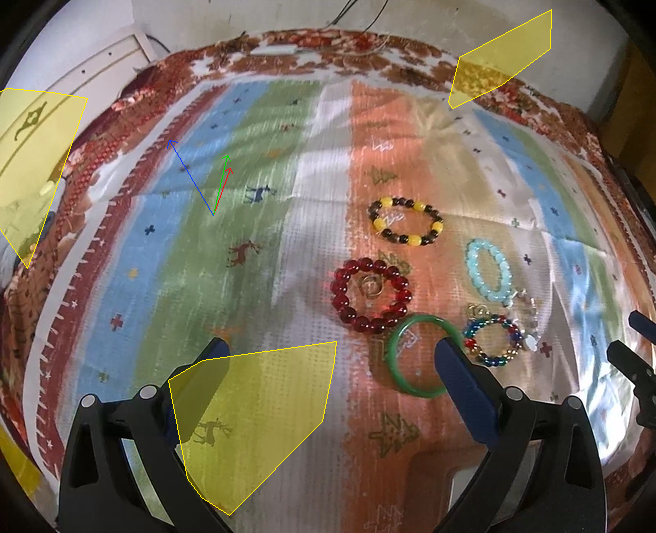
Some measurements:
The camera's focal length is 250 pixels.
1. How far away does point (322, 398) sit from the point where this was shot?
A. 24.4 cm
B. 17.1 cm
B. 17.1 cm
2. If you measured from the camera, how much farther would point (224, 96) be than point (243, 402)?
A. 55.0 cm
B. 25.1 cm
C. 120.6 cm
B. 25.1 cm
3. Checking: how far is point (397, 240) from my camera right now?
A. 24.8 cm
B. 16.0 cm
A. 24.8 cm
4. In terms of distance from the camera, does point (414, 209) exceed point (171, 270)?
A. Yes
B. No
A. Yes
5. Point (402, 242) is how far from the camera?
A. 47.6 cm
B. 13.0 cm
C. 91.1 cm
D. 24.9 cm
D. 24.9 cm
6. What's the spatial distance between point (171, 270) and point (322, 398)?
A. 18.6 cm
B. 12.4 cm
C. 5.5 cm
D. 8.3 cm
A. 18.6 cm
